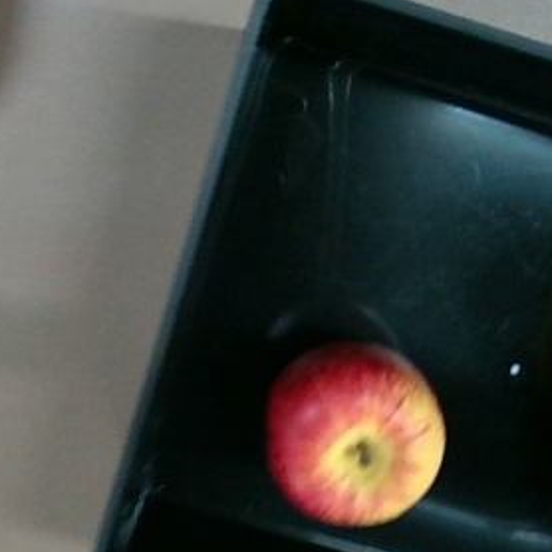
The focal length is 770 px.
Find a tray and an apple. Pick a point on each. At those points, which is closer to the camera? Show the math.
Tray: at (427, 179), depth ≈ 33.1 cm
Apple: at (354, 412), depth ≈ 29.2 cm
Compare the depths: 29.2 < 33.1
Closer: apple
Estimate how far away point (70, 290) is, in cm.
35.5
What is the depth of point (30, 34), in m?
0.323
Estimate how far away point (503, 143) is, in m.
0.325
